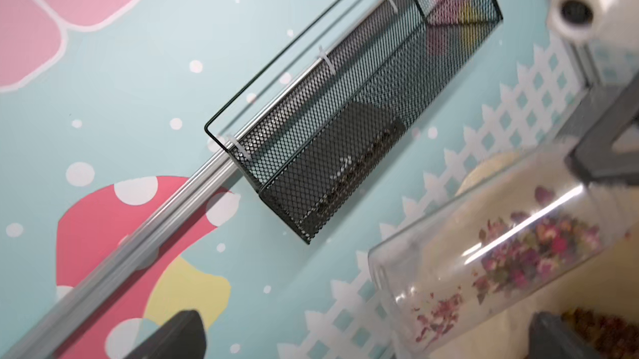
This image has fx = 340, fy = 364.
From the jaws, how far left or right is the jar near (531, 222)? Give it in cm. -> Right 7.5 cm
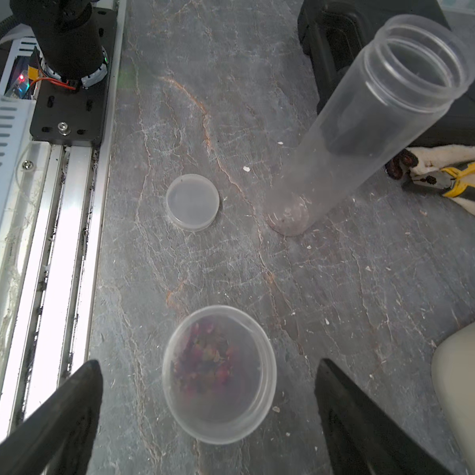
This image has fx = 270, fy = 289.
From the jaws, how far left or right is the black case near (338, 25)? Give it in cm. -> Right 16.4 cm
